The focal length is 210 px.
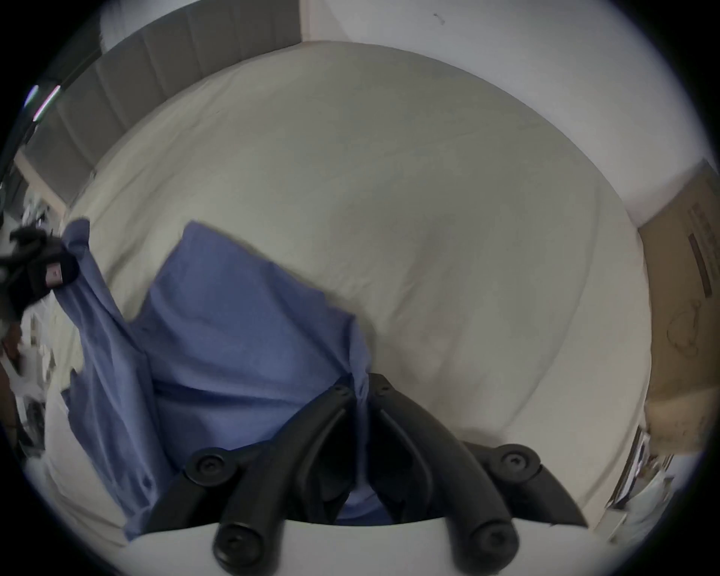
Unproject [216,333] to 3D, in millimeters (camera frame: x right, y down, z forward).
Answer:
(-85, 27, 107)

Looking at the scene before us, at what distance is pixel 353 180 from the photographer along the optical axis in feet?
0.481

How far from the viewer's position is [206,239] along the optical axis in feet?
0.403

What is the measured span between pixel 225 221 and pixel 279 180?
0.168 ft

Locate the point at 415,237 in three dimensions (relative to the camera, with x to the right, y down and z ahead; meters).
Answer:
(0.037, -0.033, 0.133)

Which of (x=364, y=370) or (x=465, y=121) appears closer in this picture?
(x=364, y=370)

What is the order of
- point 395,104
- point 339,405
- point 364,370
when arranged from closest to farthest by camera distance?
1. point 339,405
2. point 364,370
3. point 395,104

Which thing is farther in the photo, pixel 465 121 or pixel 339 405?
pixel 465 121

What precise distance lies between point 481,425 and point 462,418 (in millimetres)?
16

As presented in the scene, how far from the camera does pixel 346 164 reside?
152mm

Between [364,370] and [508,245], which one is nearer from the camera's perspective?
[364,370]

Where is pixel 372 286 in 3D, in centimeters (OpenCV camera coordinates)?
(0.7, -0.1, 12.1)

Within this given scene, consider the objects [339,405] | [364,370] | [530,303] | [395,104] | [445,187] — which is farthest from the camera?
[395,104]

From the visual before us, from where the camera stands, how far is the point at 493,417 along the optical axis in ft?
0.327

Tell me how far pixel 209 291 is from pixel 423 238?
0.144 metres

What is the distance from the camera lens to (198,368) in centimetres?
10.0

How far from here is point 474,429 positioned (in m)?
0.097

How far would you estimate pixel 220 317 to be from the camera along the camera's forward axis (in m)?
0.111

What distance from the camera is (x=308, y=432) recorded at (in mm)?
62

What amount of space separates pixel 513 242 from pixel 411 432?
15.8 centimetres

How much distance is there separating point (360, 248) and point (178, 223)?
15.4 cm

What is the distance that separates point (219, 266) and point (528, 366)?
21.7 cm

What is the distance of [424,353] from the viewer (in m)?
0.111
